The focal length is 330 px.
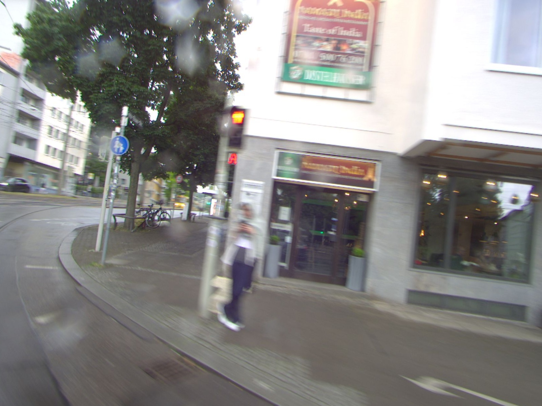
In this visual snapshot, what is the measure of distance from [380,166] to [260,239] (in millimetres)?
4179

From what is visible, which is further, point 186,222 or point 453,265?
point 186,222

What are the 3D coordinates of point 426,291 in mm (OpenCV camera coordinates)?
(3363, 1856, 7283)

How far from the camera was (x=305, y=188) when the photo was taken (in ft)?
26.2

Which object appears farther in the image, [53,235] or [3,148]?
[3,148]

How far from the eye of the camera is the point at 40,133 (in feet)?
153

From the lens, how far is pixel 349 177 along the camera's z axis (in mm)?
7515

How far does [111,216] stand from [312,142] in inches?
675

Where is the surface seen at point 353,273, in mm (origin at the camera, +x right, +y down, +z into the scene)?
(1842, 1530, 7526)

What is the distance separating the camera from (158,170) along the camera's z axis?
14917mm

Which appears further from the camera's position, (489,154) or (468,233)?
(468,233)

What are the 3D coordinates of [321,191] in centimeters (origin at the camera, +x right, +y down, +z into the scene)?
(120, -27, 796)

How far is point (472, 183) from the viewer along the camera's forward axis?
8901mm

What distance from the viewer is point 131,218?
42.7 feet

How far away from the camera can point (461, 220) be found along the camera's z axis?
17717 millimetres

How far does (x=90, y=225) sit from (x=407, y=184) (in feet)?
38.7

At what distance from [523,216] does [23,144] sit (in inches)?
2188

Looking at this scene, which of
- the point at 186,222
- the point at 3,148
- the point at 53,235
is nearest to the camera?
the point at 53,235

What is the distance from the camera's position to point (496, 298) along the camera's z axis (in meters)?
7.18

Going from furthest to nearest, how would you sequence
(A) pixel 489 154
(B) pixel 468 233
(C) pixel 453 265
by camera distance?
(B) pixel 468 233, (C) pixel 453 265, (A) pixel 489 154

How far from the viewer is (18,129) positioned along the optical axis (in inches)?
1678

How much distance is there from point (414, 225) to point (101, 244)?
311 inches

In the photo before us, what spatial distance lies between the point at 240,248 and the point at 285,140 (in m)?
3.82
